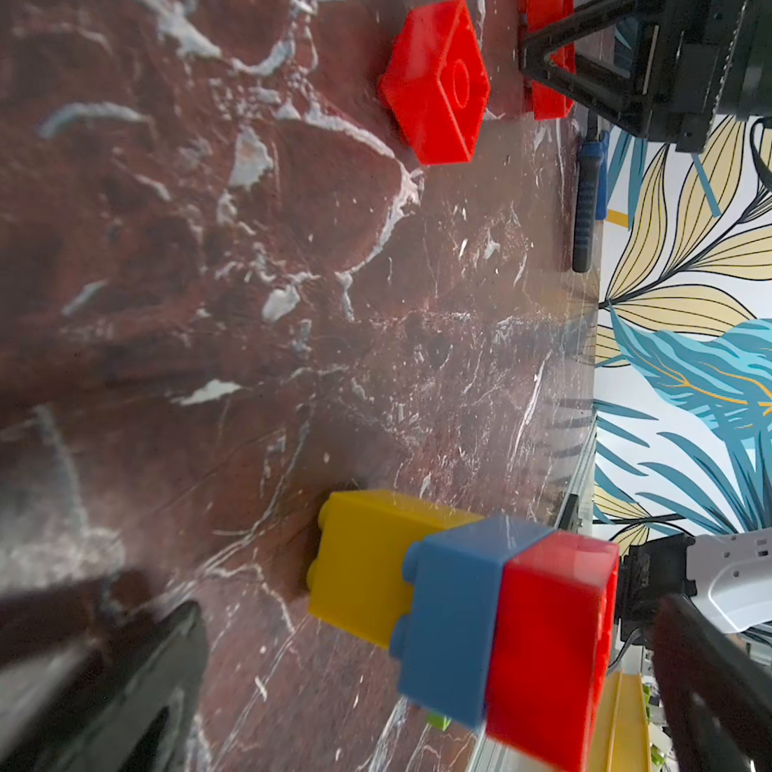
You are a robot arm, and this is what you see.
**how far do I still have to push forward to be even with the blue brick at pixel x=456, y=560
Give it in millimeters. No need to be exact. Answer in a sentence.**
In the pointing direction, the distance still to close between the jaws and the blue brick at pixel x=456, y=560 is 9 millimetres.

**how much further does the gripper need to advance to be level with the yellow brick at pixel x=373, y=522
Give it in millimeters. No need to be exact. Answer in a sentence.**
In the gripper's forward direction, the gap from the tips to the yellow brick at pixel x=373, y=522 measures 35 millimetres.

**Which way is the yellow brick at pixel x=373, y=522 from the fingertips, left or right, and how far? Give it in millimeters. No need to be exact. Answer in a sentence.**
Centering the tool tip on the yellow brick at pixel x=373, y=522 calls for a sideways translation of 16 millimetres left.

**How far do you have to raise or lower the gripper, in its own frame, to point straight at the blue brick at pixel x=456, y=560? Give it in millimeters. No need to be exact. Answer in a sentence.**
Aligning the fingers with the blue brick at pixel x=456, y=560, as seen in the wrist camera, takes a vertical move of 5 millimetres up.

**How far is the blue brick at pixel x=456, y=560 displaced sideways from the gripper fingers? Give it in millimeters. No need to be exact. Answer in a sentence.**
The off-center distance of the blue brick at pixel x=456, y=560 from the gripper centerline is 6 millimetres right.

